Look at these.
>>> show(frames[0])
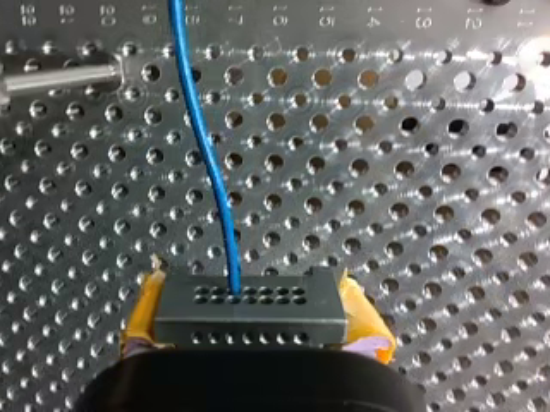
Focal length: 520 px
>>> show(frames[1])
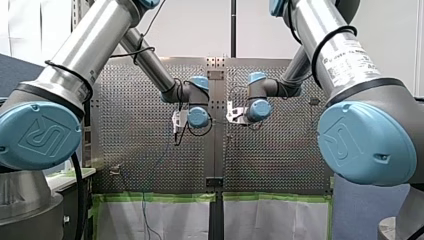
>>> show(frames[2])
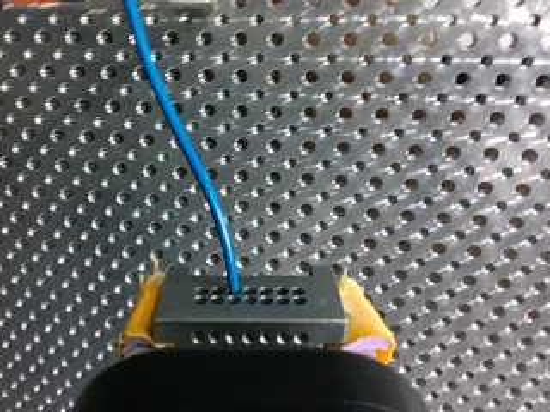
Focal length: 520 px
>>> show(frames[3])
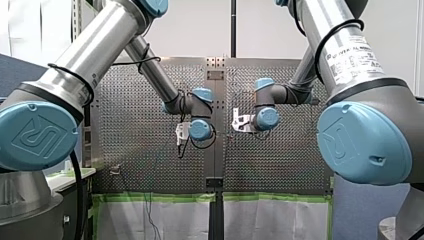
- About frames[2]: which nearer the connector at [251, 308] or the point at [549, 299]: connector at [251, 308]
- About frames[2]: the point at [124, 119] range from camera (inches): 12.5
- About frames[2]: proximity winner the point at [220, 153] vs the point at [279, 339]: point at [279, 339]
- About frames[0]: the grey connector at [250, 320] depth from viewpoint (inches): 4.4
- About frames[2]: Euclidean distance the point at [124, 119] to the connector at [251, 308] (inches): 9.1
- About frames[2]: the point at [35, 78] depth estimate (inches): 12.4
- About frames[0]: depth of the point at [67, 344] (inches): 11.9
